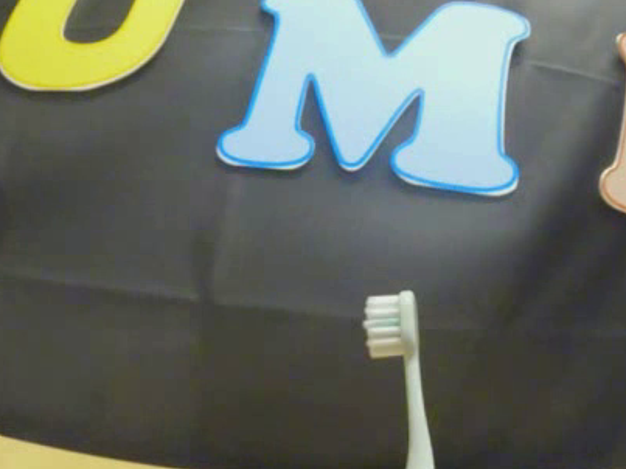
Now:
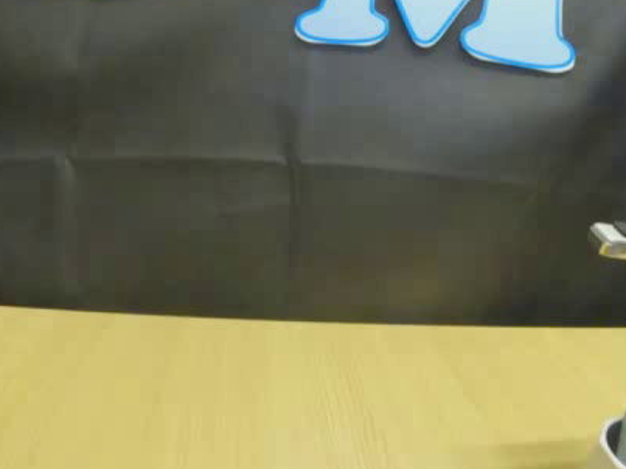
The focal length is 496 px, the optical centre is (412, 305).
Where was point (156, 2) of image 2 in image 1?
[86, 108]
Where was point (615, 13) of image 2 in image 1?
[567, 118]
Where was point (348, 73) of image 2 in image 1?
[271, 199]
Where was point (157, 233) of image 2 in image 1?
[71, 361]
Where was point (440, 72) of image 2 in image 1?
[370, 197]
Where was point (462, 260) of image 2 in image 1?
[394, 408]
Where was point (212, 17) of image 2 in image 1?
[137, 134]
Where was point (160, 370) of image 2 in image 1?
out of view
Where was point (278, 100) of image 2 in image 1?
[196, 228]
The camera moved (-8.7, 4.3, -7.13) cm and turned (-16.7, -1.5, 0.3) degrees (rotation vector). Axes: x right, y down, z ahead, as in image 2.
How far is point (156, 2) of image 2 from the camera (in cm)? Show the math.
Same point in image 1: (86, 108)
Lens distortion: too large to triangulate
Estimated depth: about 53.3 cm
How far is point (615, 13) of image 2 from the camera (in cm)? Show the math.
Same point in image 1: (567, 118)
Lens distortion: too large to triangulate
Estimated depth: about 65.5 cm
